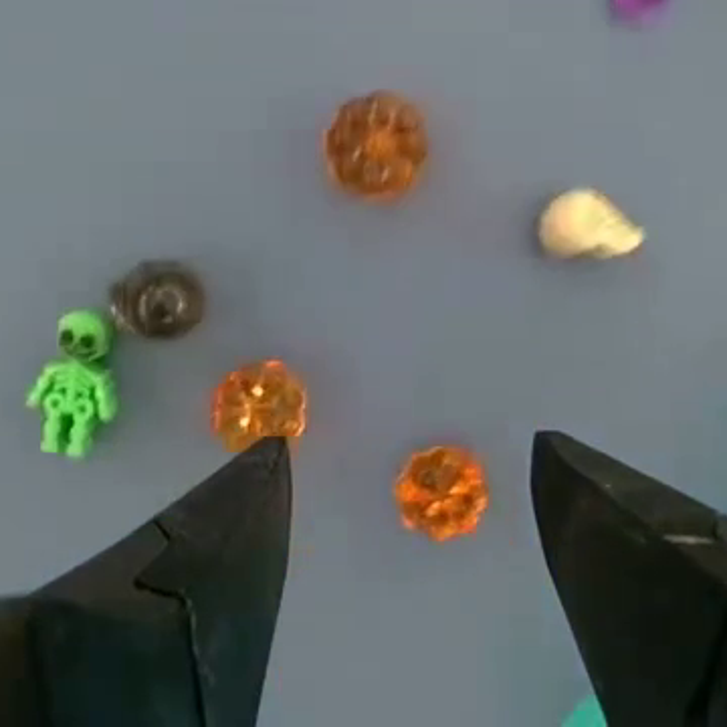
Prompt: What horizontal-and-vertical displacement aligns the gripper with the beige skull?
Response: Right 4.7 centimetres, up 3.2 centimetres.

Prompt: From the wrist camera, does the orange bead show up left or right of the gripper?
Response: Right.

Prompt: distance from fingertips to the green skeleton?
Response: Approx. 8.4 centimetres.

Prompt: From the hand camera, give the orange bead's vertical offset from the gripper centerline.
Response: Down 3.4 centimetres.

